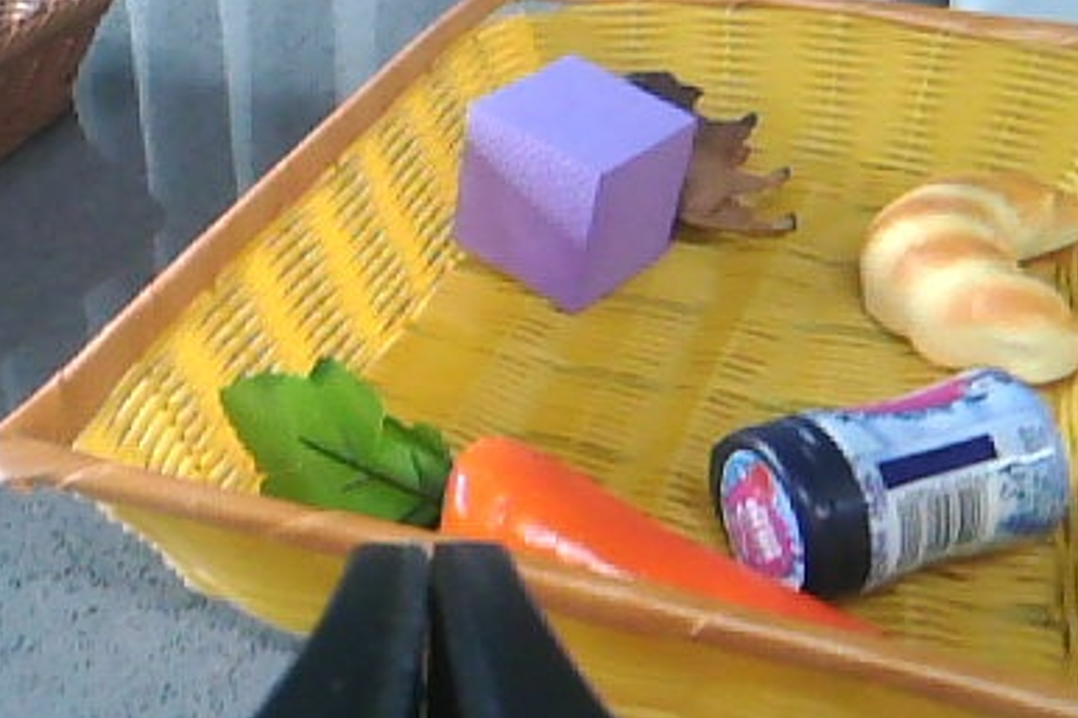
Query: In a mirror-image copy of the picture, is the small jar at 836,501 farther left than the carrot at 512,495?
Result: Yes
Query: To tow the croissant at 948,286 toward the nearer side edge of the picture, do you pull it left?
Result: No
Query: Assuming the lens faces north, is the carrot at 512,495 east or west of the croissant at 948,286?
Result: West
